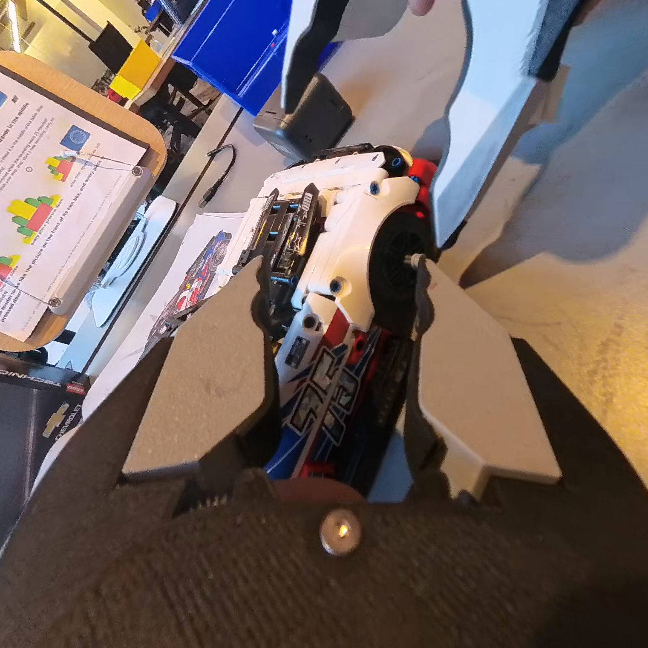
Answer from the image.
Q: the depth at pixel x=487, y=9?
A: 8.8 cm
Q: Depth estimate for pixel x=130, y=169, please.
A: 45.3 cm
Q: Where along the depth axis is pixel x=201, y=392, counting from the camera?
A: 7.9 cm
